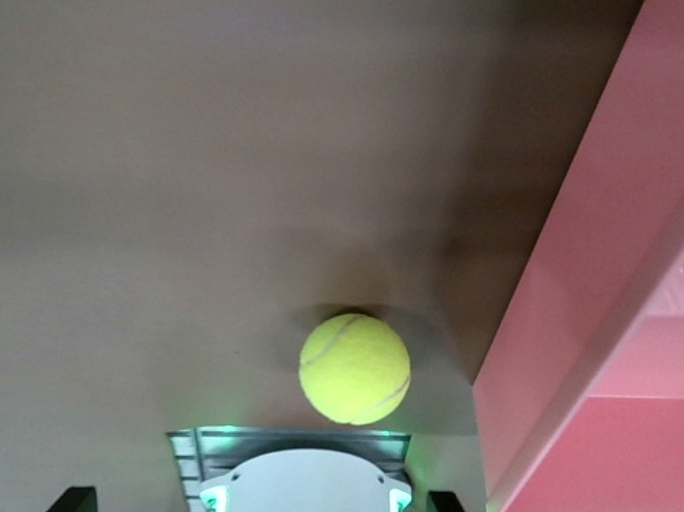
Q: is the yellow-green tennis ball at column 352, row 355 thinner than 0.04 m across
Return a boolean.
A: False
Q: please estimate depth for the yellow-green tennis ball at column 352, row 355
(Unit: metres) No need to be exact. Just the number.
A: 0.32
Q: How far apart are the yellow-green tennis ball at column 352, row 355 and the pink bin at column 619, row 390 in real space, point to point (metres)? No need to be exact. Just the number.
A: 0.23
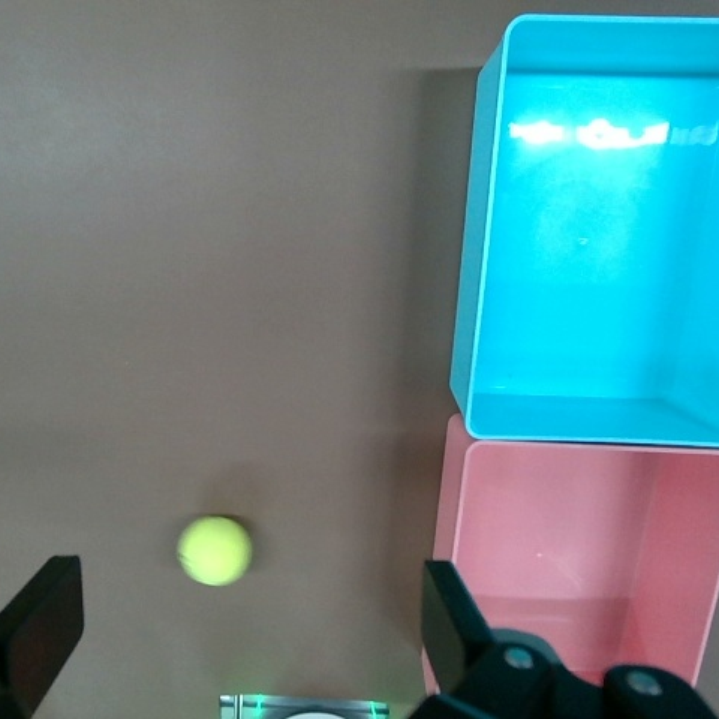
Q: please estimate depth for the pink bin at column 589, row 547
(Unit: metres) No need to be exact. Just the number.
A: 0.62
Q: How far apart are the blue bin at column 613, row 322 and the yellow-green tennis ball at column 213, row 542 in real space, point to point (metres)? No need to be exact. Just the number.
A: 0.45
